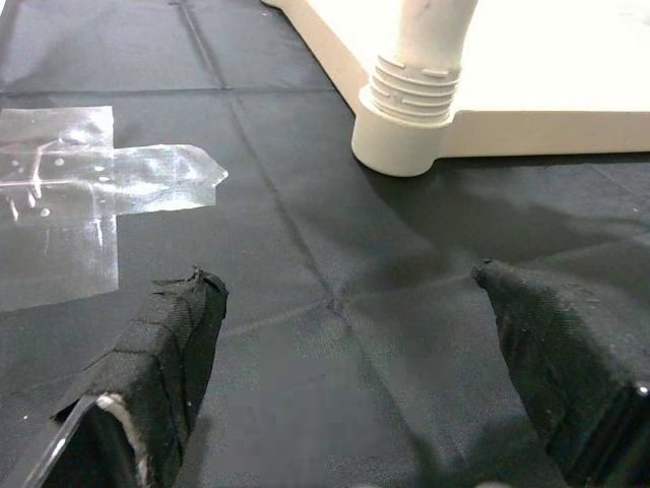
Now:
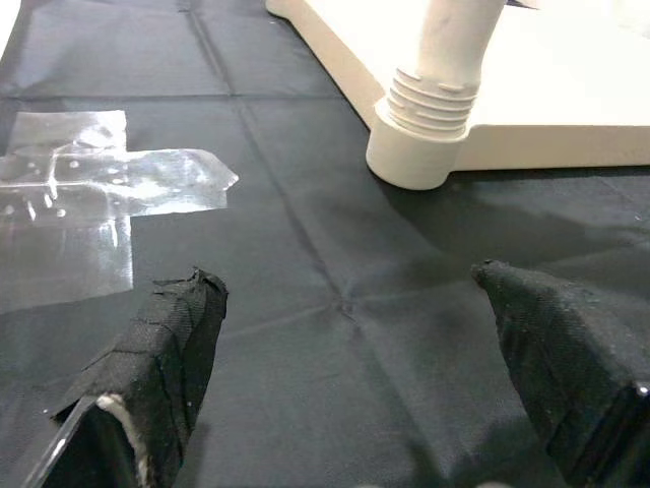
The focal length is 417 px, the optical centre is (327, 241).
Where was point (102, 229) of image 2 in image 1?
[87, 228]
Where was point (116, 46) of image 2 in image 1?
[104, 40]
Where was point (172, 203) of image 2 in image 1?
[160, 201]
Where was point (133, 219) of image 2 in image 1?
[119, 217]
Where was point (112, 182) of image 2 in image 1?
[98, 180]
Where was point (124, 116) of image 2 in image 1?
[111, 112]
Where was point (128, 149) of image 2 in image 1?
[115, 146]
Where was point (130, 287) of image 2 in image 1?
[115, 287]
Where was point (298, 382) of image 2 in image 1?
[287, 383]
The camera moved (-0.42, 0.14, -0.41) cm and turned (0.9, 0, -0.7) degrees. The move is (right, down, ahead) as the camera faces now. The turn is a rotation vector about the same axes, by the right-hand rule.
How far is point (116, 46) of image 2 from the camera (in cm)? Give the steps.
Same point in image 1: (104, 40)
Lens distortion: small
Corrected for the turn = (104, 40) rotated by (-0.9, 0, 0.7) degrees = (108, 45)
Disparity in x = 108 - 116 = -8 px, too small to triangulate
Estimated depth ≈ 33.4 cm
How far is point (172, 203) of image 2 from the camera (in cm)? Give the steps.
Same point in image 1: (160, 201)
Lens distortion: small
Corrected for the turn = (160, 201) rotated by (-0.9, 0, 0.7) degrees = (161, 206)
Disparity in x = 161 - 172 = -11 px
Pixels from centre = 161 - 327 = -166 px
Depth = (focal length * move right - pixels from centre * move ahead) / disparity = (417 * (-0.42) - (-166) * (-0.41)) / (-11) = (-175.14 - 68.06) / (-11) = -243.2 / (-11) = 22.1 cm
